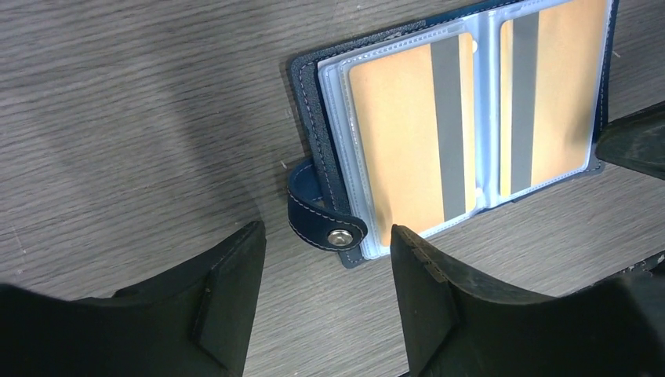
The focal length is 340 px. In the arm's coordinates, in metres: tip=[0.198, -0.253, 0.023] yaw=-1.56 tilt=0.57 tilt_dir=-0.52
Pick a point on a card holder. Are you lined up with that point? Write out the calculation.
Card holder: pixel (460, 102)
Where the gripper would land: (325, 231)
Error right in the picture ~ 0.061 m
Error up in the picture ~ 0.053 m
Picture right, in the arm's axes = (cos(yaw), sin(yaw)) = (cos(-1.56), sin(-1.56)) = (0.011, -1.000)
Picture up, in the arm's axes = (-sin(yaw), cos(yaw)) = (1.000, 0.011)
Move = error right * picture right + error up * picture up = 0.061 * (0.011, -1.000) + 0.053 * (1.000, 0.011) = (0.054, -0.060) m
Goal = tip + move = (0.198, -0.253) + (0.054, -0.060) = (0.252, -0.313) m
Distance to move = sqrt(0.054**2 + (-0.060)**2) = 0.081 m
Lined up (within 0.02 m)? 0.081 >= 0.02, so no
